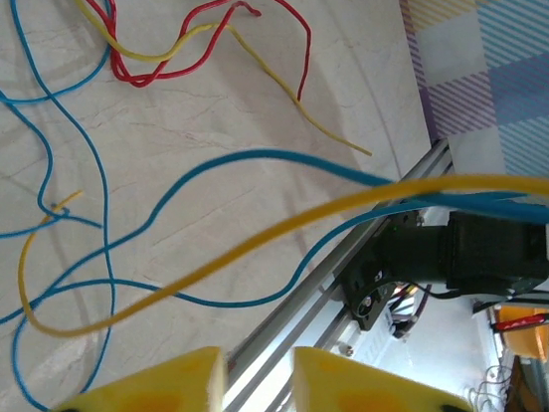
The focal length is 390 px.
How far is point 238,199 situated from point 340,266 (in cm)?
14.8

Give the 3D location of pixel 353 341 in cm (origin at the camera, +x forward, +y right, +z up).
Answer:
(38.2, 7.7, -13.3)

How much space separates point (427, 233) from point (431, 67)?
1.175ft

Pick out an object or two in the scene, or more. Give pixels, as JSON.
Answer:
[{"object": "red cable", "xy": [135, 81]}, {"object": "blue cable", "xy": [242, 157]}]

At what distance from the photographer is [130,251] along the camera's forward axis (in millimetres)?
212

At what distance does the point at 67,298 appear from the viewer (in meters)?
0.184

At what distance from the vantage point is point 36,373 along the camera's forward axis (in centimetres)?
17.0

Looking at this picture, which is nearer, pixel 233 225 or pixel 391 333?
pixel 233 225

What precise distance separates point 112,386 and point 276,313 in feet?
0.791

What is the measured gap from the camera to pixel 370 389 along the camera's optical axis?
70 mm

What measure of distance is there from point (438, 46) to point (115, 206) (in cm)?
59.2

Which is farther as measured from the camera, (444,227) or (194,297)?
(444,227)

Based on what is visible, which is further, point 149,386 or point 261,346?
point 261,346

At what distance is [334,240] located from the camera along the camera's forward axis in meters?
0.377

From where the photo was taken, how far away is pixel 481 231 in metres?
0.359

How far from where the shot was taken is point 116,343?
20.1 centimetres

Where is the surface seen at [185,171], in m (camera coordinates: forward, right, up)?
(0.247, -0.057, 0.022)

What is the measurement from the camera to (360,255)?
40.0cm
